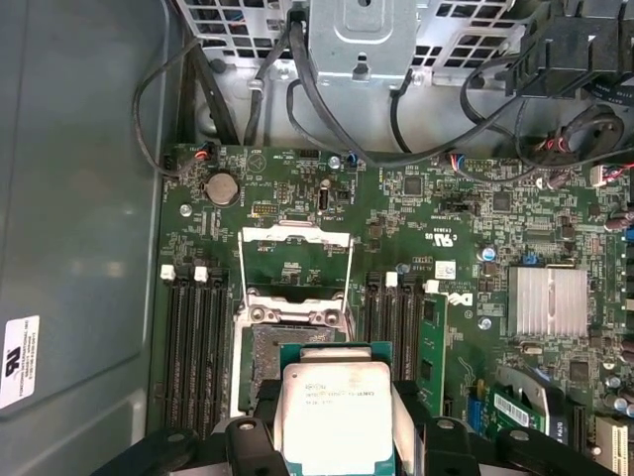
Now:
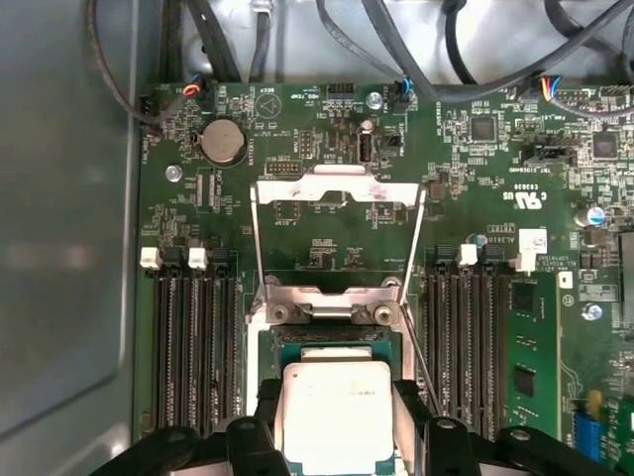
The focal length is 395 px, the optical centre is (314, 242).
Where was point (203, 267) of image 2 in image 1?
[204, 280]
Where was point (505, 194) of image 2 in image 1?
[427, 235]
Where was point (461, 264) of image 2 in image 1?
[386, 286]
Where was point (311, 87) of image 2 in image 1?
[288, 150]
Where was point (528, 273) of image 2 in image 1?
[431, 294]
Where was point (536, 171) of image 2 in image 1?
[450, 218]
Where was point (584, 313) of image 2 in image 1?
[479, 324]
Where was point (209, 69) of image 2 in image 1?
[214, 130]
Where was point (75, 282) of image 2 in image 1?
[118, 288]
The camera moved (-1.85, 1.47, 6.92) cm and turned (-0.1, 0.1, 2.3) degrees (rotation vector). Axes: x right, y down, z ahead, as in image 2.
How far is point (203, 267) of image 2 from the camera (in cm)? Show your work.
Same point in image 1: (204, 280)
Lens distortion: small
With the camera's turn undone = (204, 280) rotated by (0.1, -0.1, -2.3) degrees = (205, 284)
Shift in y = 284 - 267 = 17 px
Pixels from centre = 284 - 242 = 42 px
Depth = (focal length × move down - pixels from centre × move ahead) / shift = (395 × 1.47 - 42 × 6.92) / 17 = (580.65 - 290.64) / 17 = 290.01 / 17 = 17.1 cm
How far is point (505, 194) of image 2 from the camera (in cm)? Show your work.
Same point in image 1: (427, 235)
Lens distortion: small
With the camera's turn undone = (427, 235) rotated by (0.1, -0.1, -2.3) degrees = (426, 230)
Shift in x = 426 - 505 = -79 px
Pixels from centre = 426 - 314 = 112 px
Depth = (focal length × move right - pixels from centre × move ahead) / shift = (395 × (-1.85) - 112 × 6.92) / (-79) = (-730.75 - 775.04) / (-79) = -1505.79 / (-79) = 19.1 cm
